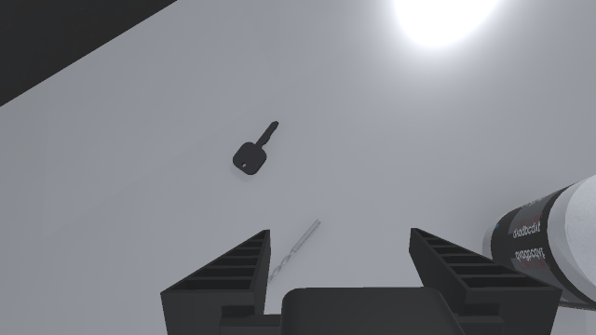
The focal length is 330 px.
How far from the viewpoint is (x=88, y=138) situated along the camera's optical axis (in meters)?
0.31

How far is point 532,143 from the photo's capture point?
247 millimetres

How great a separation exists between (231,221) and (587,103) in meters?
0.28

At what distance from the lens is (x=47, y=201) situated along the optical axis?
296mm

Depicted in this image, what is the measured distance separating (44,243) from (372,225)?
27.3 centimetres

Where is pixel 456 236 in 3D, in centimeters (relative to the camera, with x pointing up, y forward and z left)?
(-4.9, 23.5, -11.2)

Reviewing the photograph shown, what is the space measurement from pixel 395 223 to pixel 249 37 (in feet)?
0.71

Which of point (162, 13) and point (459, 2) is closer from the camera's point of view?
point (459, 2)

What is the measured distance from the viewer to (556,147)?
244 millimetres

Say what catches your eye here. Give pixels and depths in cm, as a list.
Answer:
- key [253, 153]: 27.5 cm

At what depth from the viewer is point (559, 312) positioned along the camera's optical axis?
8.33 inches

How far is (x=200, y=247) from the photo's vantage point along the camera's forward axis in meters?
0.26

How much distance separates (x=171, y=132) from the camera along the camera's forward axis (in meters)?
0.30

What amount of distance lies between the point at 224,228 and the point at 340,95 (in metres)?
0.15

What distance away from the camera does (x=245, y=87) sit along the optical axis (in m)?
0.30

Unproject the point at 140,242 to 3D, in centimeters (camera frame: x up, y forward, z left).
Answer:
(-6.1, 27.0, 12.8)

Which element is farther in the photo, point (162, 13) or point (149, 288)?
point (162, 13)

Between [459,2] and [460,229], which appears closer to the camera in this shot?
[460,229]
